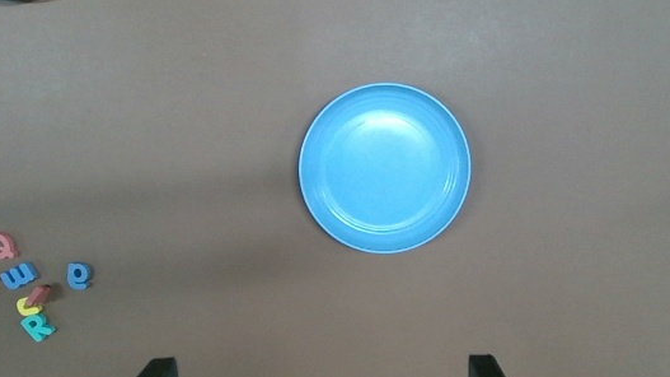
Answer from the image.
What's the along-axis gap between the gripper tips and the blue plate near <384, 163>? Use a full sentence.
The blue plate near <384, 163> lies ahead of the gripper tips, along the gripper axis, by 16.9 inches.
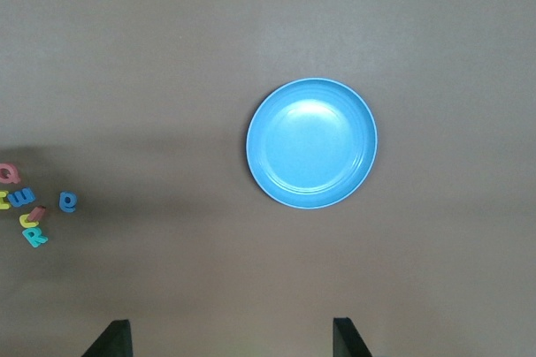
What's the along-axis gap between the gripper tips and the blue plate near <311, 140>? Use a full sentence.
The blue plate near <311, 140> lies ahead of the gripper tips, along the gripper axis, by 15.0 inches.
